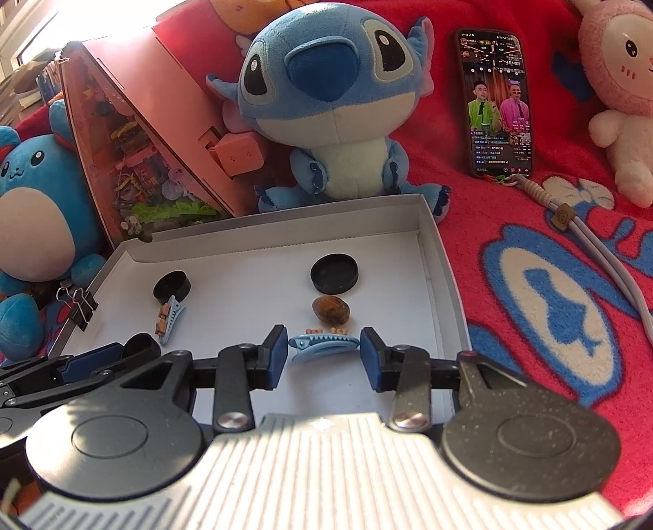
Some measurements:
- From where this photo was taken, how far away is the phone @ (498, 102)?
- Estimated at 24.4 centimetres.
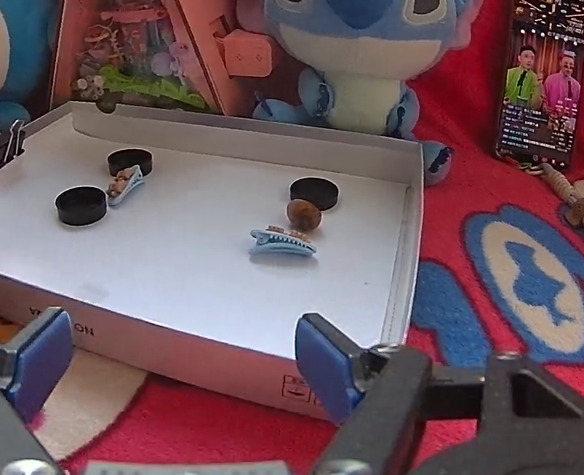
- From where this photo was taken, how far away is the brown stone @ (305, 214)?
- Estimated at 33.5 centimetres.
